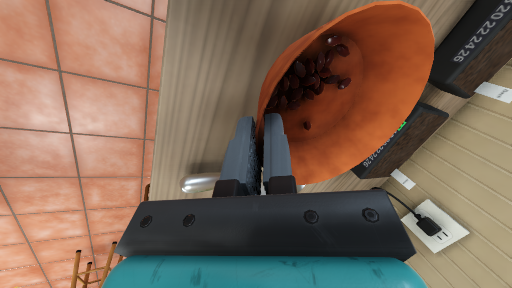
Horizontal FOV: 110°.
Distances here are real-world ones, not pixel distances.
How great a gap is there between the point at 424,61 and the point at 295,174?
116 millimetres

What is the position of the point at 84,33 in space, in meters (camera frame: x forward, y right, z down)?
(0.733, -0.696, -0.448)

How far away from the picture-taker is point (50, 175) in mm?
1033

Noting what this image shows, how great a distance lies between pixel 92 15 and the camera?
0.711 m

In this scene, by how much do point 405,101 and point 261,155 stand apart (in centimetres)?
12.2

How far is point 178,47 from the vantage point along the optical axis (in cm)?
14.9

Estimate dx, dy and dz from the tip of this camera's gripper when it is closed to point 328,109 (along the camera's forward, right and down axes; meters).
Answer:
(0.033, 0.061, -0.025)

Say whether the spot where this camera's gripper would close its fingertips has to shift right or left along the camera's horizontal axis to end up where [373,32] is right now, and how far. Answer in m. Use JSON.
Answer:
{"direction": "right", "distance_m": 0.069}

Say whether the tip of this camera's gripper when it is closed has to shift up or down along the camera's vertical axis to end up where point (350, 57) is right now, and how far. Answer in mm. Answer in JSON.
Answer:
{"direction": "up", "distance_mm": 60}

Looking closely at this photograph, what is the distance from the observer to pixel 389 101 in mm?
148

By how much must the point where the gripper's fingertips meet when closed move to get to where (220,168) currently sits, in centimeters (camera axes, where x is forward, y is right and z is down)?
(12.0, -5.5, 4.0)

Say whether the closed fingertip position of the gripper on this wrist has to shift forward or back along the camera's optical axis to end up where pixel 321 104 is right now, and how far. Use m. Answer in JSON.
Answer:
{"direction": "forward", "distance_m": 0.027}

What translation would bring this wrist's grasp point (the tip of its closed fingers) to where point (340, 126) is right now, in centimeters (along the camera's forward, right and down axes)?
(4.7, 7.8, -1.1)

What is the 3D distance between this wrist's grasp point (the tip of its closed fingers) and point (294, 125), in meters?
0.045

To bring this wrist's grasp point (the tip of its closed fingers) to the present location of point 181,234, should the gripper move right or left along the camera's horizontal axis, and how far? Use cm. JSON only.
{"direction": "left", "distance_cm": 3.1}

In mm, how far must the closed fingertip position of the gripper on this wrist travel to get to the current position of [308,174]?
62

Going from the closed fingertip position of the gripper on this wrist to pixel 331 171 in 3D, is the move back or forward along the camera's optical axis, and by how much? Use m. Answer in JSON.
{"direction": "forward", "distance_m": 0.037}

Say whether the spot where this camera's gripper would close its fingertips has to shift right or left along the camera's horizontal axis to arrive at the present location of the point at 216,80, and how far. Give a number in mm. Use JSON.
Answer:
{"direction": "left", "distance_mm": 44}

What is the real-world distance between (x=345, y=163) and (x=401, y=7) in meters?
0.118

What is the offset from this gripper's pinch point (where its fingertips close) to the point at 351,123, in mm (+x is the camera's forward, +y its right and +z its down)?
(41, 86, -14)
